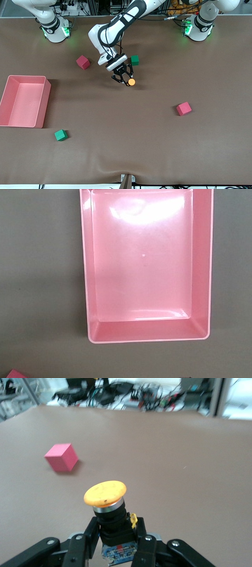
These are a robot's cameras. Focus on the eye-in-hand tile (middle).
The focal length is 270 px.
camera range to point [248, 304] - 64 cm
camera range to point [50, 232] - 60 cm
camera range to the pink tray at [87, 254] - 55 cm
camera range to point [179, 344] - 65 cm
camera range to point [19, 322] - 63 cm
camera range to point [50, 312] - 63 cm
